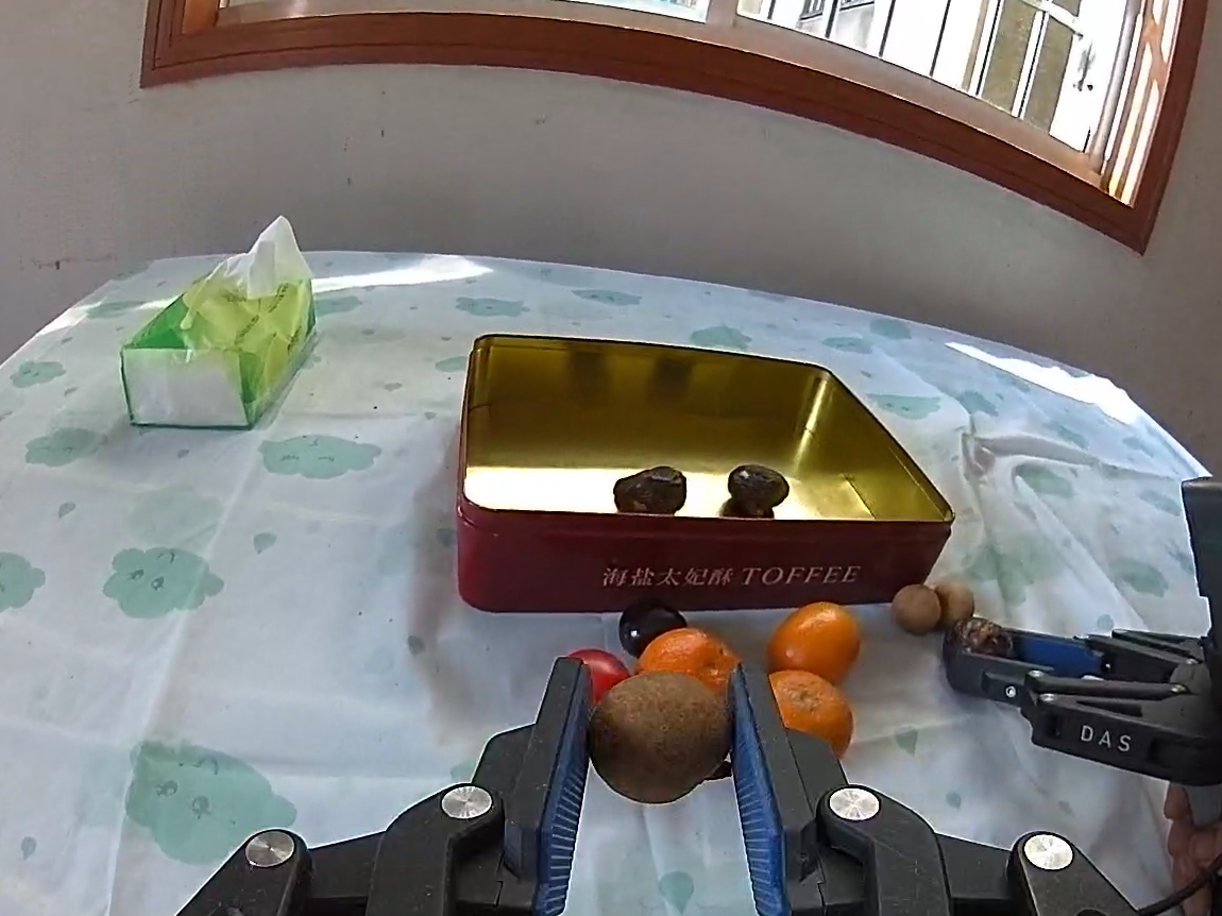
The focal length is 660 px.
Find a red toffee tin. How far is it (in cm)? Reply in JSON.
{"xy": [708, 571], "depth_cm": 27.6}
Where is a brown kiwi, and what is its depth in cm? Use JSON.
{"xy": [657, 738], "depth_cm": 10.7}
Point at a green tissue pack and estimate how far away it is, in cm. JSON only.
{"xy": [221, 353], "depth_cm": 30.5}
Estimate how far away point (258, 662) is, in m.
0.21
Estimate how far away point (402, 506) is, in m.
0.31
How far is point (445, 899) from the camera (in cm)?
6.2
